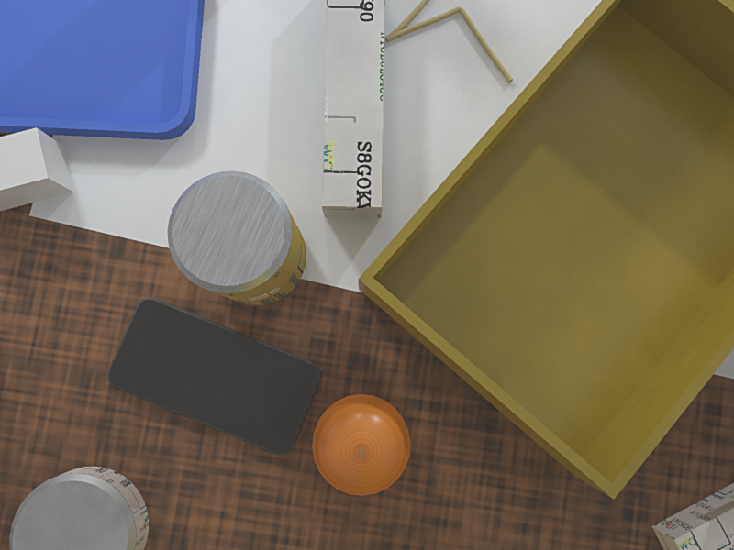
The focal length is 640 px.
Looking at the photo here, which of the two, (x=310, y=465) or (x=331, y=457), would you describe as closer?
(x=331, y=457)

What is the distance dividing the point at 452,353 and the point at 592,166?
198 millimetres

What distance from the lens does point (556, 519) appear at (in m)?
0.468

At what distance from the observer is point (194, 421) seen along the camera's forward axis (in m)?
0.473

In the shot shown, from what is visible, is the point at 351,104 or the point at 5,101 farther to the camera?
the point at 5,101

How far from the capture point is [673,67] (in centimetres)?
50.4

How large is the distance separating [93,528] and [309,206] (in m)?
0.270

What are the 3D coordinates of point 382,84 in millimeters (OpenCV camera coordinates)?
(11, -138, 466)

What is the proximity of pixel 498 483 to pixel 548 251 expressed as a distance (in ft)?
0.578

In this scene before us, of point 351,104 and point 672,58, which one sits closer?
point 351,104

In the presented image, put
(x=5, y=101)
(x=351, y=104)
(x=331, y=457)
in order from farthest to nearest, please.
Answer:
(x=5, y=101) → (x=351, y=104) → (x=331, y=457)

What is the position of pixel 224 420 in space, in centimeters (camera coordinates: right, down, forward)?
(-10.3, 10.5, 46.5)

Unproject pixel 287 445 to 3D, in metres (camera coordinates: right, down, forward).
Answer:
(-0.057, 0.124, 0.464)

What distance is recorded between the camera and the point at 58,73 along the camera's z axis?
499mm

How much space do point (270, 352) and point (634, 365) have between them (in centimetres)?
27.0

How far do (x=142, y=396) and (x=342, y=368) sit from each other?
147mm

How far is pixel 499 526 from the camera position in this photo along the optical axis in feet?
1.531

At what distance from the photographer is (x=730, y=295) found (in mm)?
455

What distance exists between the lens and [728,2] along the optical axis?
43.8cm

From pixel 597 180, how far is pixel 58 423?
0.444 m

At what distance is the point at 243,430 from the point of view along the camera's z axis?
465 millimetres

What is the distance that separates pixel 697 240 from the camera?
48.9 centimetres

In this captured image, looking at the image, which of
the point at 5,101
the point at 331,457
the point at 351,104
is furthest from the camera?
the point at 5,101
